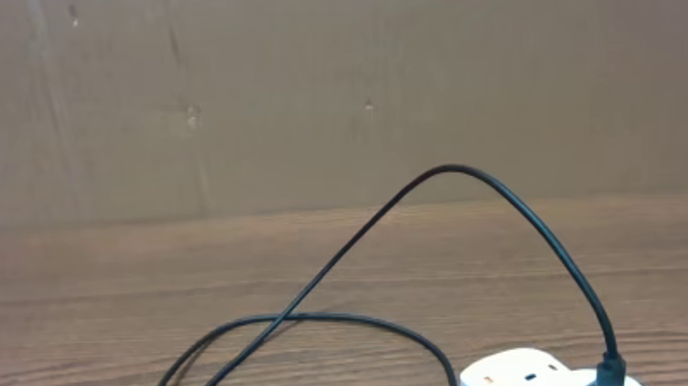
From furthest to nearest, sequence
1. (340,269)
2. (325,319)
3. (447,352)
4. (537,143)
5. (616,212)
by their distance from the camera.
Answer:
(537,143), (616,212), (340,269), (325,319), (447,352)

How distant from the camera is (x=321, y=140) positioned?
23.55 inches

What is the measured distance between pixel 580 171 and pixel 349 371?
14.58 inches

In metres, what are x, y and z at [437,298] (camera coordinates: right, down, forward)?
(0.073, 0.084, 0.435)

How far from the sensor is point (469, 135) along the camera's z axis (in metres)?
0.59

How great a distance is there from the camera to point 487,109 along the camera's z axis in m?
0.58

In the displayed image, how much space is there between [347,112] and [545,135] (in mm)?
208

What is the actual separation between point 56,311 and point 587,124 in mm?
537

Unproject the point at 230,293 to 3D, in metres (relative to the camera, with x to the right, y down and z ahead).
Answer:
(-0.096, 0.086, 0.471)

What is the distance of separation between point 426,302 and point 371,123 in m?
0.22

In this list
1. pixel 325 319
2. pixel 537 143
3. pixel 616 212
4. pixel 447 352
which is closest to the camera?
pixel 447 352

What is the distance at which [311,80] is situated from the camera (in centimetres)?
57.6

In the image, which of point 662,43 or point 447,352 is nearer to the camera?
point 447,352

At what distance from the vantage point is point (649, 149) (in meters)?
0.59

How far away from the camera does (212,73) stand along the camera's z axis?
22.73 inches

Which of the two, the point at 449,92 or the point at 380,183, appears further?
the point at 380,183

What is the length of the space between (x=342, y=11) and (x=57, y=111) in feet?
1.04

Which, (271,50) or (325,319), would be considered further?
(271,50)

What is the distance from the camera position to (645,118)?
57.7 cm

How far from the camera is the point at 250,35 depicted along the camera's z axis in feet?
1.85

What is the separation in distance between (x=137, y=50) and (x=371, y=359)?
15.51 inches

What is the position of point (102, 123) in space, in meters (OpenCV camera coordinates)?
(-0.256, -0.073, 0.600)

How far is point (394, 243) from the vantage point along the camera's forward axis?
52.9 centimetres
